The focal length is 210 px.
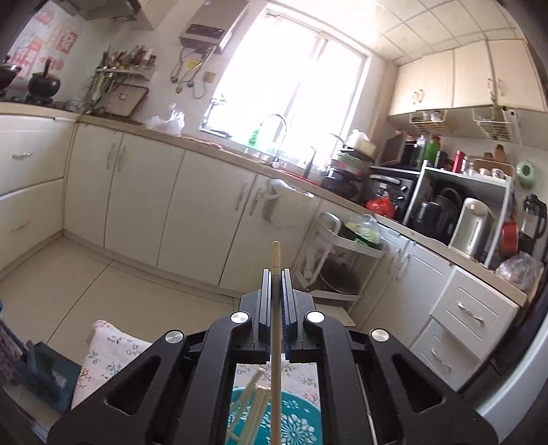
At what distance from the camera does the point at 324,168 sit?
5.458ft

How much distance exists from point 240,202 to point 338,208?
539mm

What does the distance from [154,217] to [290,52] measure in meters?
1.648

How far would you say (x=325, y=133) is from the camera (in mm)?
1593

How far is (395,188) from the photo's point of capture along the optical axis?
1248 mm

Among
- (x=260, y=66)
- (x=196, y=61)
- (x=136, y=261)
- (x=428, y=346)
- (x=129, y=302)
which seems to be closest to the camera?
(x=428, y=346)

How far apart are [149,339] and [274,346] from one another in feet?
2.893

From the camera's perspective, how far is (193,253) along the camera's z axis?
3.500 ft

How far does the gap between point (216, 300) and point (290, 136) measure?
1282 millimetres

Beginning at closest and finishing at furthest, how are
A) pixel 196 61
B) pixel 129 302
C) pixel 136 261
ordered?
pixel 129 302
pixel 136 261
pixel 196 61

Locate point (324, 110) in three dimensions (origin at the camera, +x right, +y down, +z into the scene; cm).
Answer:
(43.7, -93.8, 154.6)

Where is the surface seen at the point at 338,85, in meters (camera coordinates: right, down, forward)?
(0.578, -1.206, 1.508)

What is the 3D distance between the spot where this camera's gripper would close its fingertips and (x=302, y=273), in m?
1.033

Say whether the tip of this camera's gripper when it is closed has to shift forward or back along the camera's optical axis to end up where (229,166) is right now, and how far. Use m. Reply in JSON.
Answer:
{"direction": "forward", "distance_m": 0.841}

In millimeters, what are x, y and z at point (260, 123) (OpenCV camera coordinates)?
(-94, -754, 1472)

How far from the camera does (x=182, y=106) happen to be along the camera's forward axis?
127.6 cm

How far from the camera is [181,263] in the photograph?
1073 millimetres

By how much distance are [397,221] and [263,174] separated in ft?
2.889

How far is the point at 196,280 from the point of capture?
1120mm

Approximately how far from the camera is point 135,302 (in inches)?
32.35

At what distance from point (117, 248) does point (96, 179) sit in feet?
1.369

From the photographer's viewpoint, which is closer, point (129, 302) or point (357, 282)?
point (129, 302)

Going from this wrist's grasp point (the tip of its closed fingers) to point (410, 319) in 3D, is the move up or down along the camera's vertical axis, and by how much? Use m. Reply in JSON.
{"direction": "down", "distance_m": 0.400}

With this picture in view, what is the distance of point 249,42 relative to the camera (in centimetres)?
124.8

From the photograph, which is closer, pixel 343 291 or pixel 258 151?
pixel 343 291

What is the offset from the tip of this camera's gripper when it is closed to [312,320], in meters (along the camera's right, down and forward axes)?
(0.016, 0.004, -0.053)

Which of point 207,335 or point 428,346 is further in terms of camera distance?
point 428,346
